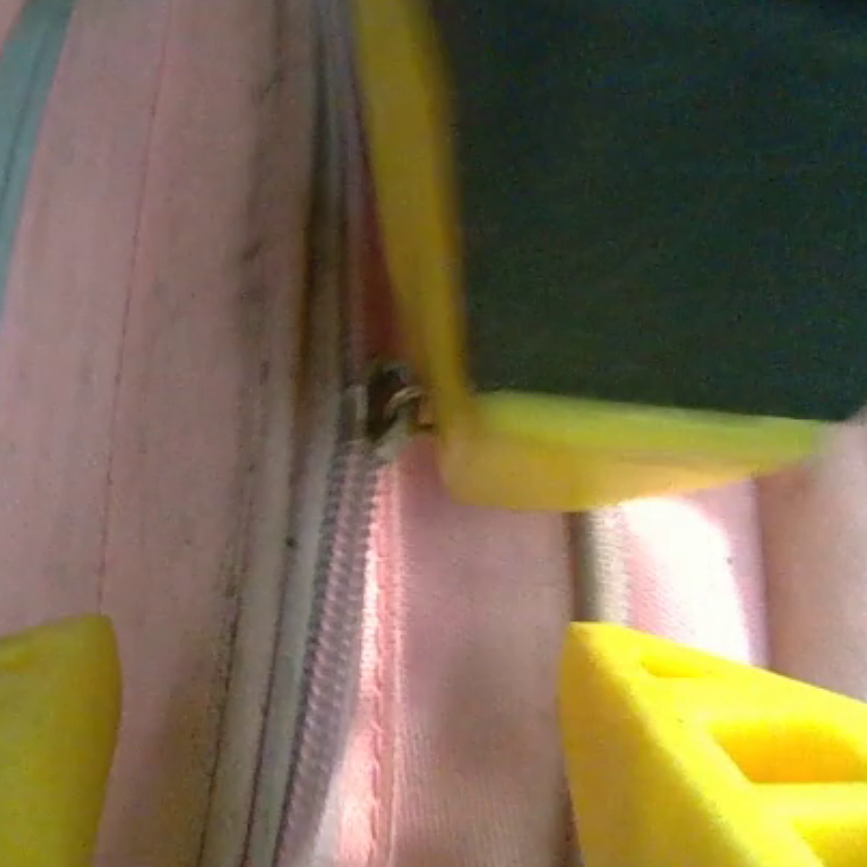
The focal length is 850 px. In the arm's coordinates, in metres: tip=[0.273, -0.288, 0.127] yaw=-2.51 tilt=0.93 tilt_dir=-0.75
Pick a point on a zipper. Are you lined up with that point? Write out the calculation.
Zipper: at (325, 674)
Spot straight below the gripper: (346, 669)
Gap right in the picture ≈ -0.003 m
Gap up in the picture ≈ 0.000 m
Picture right, in the arm's axes = (cos(yaw), sin(yaw)) = (cos(-2.51), sin(-2.51)) = (-0.807, -0.590)
Picture up, in the arm's axes = (-sin(yaw), cos(yaw)) = (0.590, -0.807)
Move = gap right * picture right + gap up * picture up = -0.003 * (-0.807, -0.590) + 0.000 * (0.590, -0.807) = (0.002, 0.002) m
Target = tip + move = (0.273, -0.288) + (0.002, 0.002) = (0.275, -0.286) m
Length of the move = sqrt(0.002^2 + 0.002^2) = 0.003 m
Lined up (within 0.02 m)? 0.003 < 0.02, so yes
